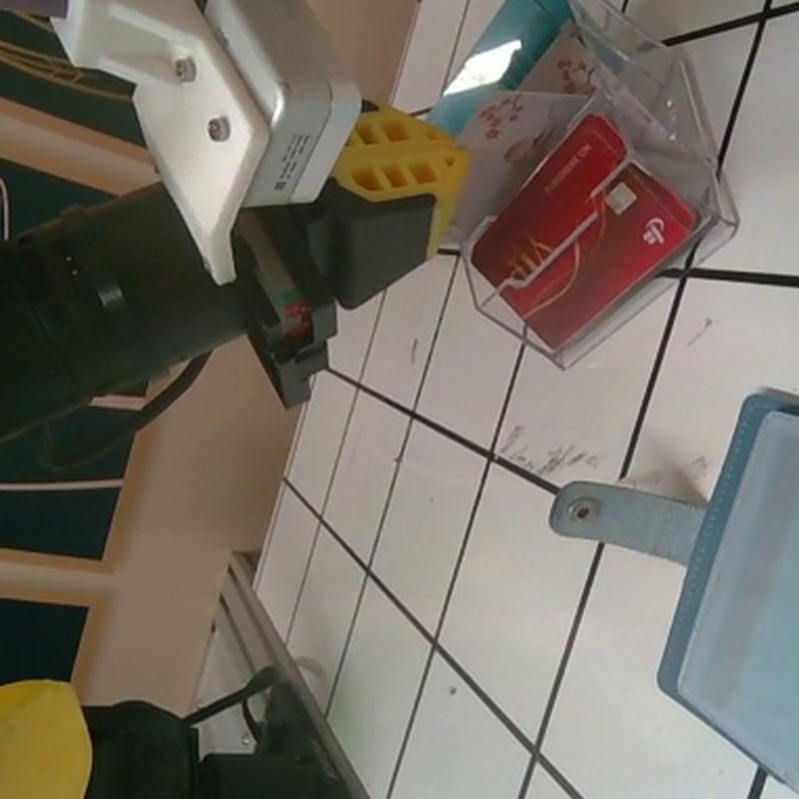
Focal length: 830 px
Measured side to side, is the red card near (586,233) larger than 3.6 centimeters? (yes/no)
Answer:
yes
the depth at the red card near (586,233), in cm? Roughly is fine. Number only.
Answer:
32
